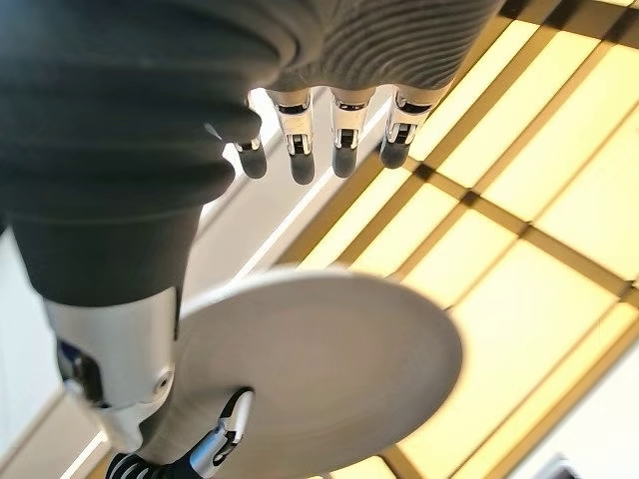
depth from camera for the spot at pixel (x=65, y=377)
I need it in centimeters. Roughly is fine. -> 8 cm
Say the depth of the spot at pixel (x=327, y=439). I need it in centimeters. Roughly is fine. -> 28 cm
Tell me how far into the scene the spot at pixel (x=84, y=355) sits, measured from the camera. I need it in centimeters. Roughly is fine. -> 8 cm
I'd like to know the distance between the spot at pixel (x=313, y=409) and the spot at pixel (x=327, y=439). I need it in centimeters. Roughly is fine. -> 4 cm
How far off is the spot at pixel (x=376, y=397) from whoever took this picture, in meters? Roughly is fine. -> 0.26 m
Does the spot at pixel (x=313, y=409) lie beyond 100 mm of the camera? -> yes
